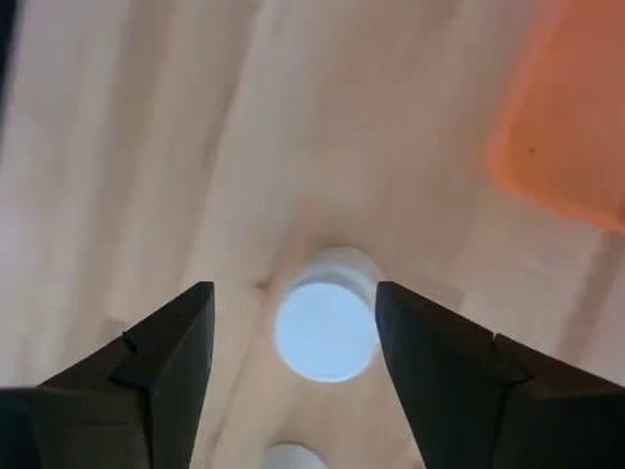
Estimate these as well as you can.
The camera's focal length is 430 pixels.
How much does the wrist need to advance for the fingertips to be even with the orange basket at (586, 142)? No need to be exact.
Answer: Roughly 8 cm ahead of the tips.
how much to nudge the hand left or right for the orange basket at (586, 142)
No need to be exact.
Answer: It comes to 13 cm to the right.
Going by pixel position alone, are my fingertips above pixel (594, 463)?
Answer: Yes.
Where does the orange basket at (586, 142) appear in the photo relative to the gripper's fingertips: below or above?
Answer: In the photo, the orange basket at (586, 142) is above the gripper's fingertips.
